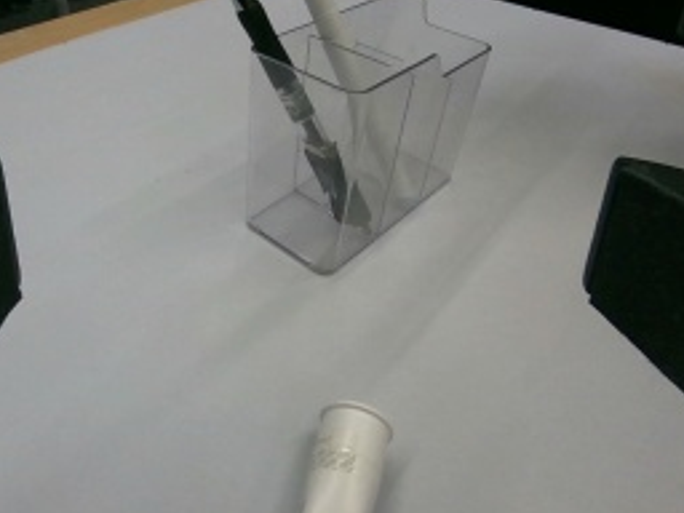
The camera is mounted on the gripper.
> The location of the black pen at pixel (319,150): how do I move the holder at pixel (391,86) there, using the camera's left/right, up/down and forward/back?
Left 2.9 centimeters, down 2.6 centimeters and forward 1.2 centimeters
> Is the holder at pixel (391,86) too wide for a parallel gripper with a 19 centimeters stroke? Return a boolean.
False
